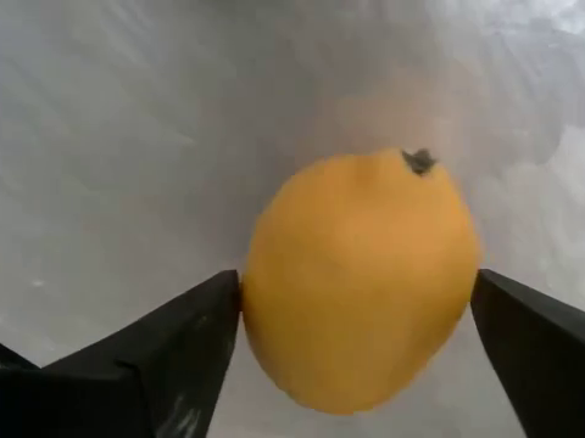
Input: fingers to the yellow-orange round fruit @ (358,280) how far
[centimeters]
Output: 2.0
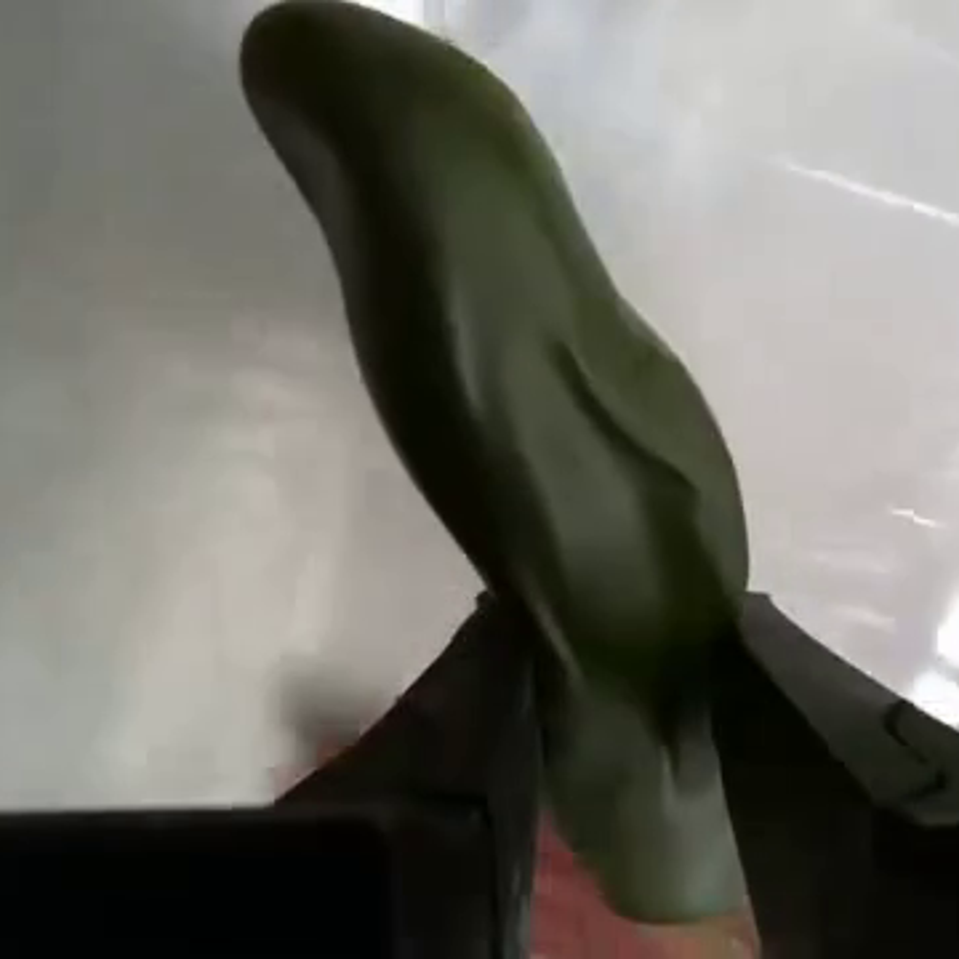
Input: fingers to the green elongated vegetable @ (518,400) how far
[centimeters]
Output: 3.6
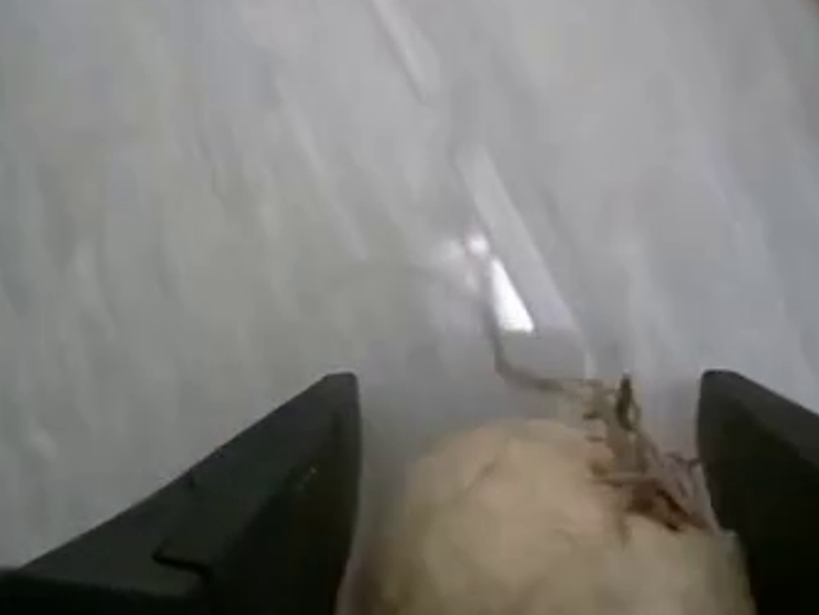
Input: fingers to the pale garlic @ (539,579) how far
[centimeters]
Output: 2.7
